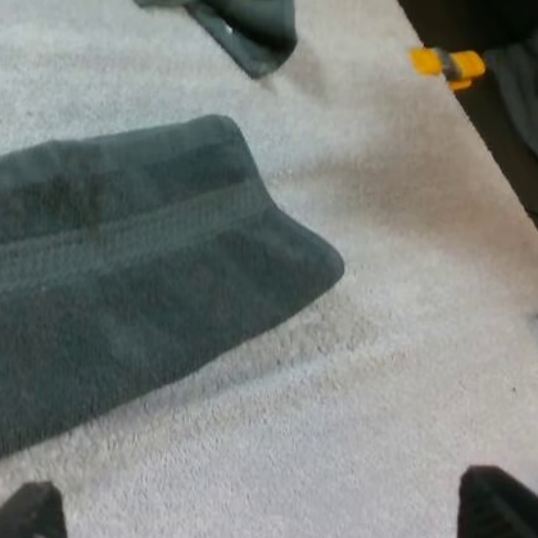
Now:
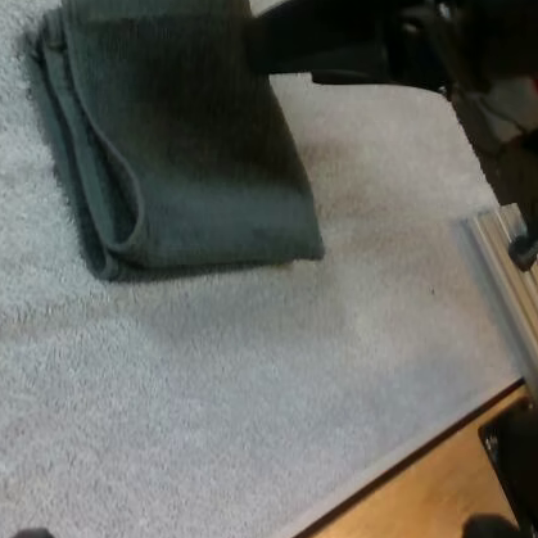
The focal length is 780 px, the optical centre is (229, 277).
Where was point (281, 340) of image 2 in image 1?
[360, 448]
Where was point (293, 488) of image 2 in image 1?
out of view
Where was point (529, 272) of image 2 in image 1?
out of view
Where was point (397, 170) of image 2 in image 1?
[466, 269]
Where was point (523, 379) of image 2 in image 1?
out of view
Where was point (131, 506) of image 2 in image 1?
out of view
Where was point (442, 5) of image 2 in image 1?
moved
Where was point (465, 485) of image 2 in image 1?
out of view
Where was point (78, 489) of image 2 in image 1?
out of view
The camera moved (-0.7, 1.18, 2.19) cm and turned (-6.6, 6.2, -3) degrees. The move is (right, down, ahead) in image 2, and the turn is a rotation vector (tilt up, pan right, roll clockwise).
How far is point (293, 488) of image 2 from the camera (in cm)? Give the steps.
Match in image 1: out of view, so can't triangulate
Depth: about 38.8 cm
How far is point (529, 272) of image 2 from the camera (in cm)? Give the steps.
Match in image 1: out of view, so can't triangulate
Depth: about 63.2 cm
